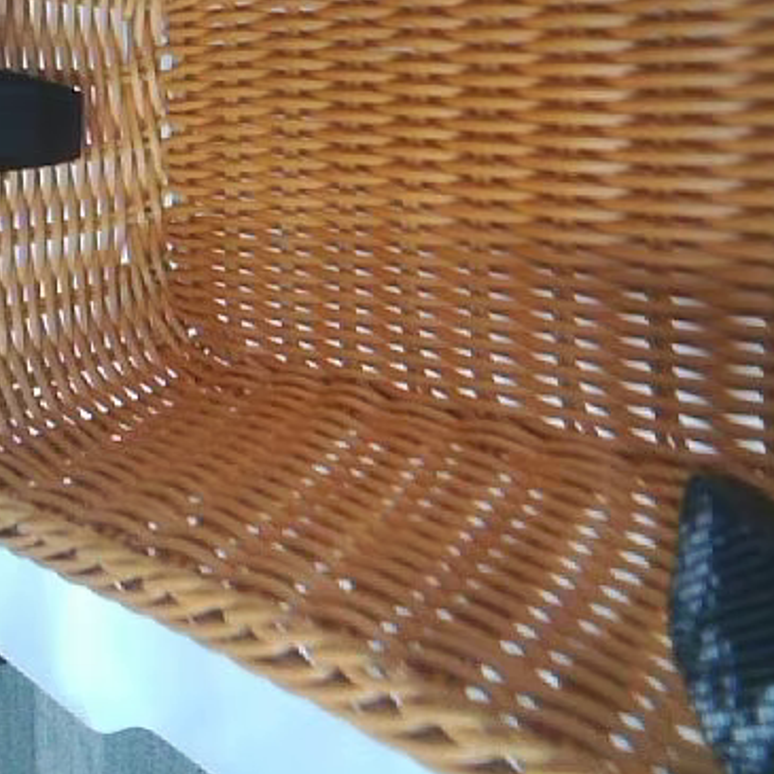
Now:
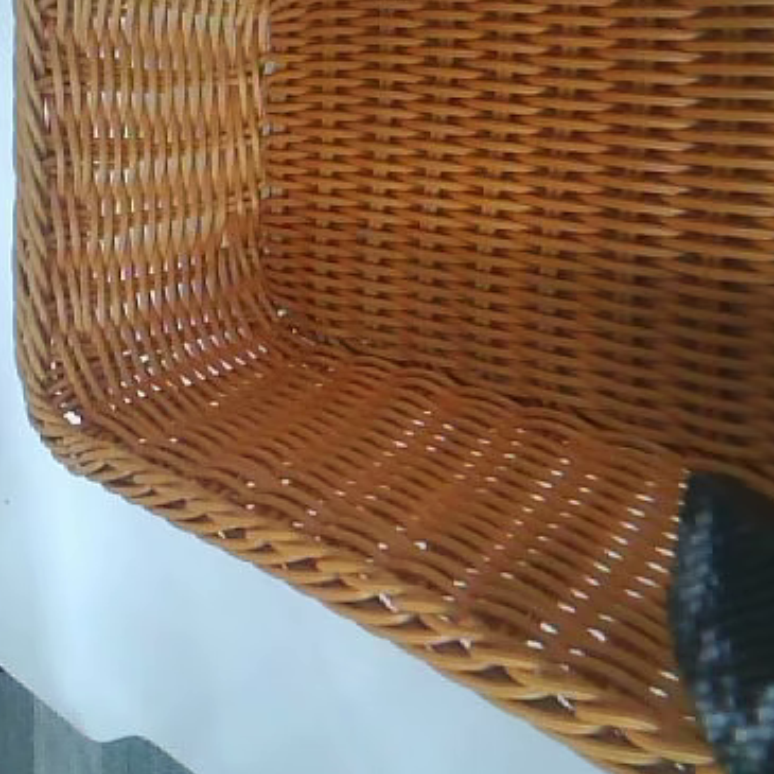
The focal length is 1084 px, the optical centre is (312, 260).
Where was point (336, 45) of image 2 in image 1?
[236, 33]
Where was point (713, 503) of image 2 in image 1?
on the gripper
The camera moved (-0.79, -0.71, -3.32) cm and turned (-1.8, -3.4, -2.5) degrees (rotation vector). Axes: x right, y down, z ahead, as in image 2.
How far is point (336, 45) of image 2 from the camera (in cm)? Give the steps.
Match in image 1: (236, 33)
Lens distortion: small
Corrected for the turn = (236, 33) rotated by (1.8, 3.4, 2.5) degrees = (311, -4)
Parallax in y = -4 − 45 = -49 px
Pixels from centre = -4 − 260 = -264 px
Depth = (focal length × move down − pixels from centre × move ahead) / parallax = (1084 × (-0.71) − (-264) × (-3.32)) / (-49) = (-769.64 − 876.48) / (-49) = -1646.12 / (-49) = 33.6 cm
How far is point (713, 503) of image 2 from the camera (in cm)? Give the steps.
Match in image 1: it moves with the camera, so can't triangulate
Depth ≈ 11.2 cm
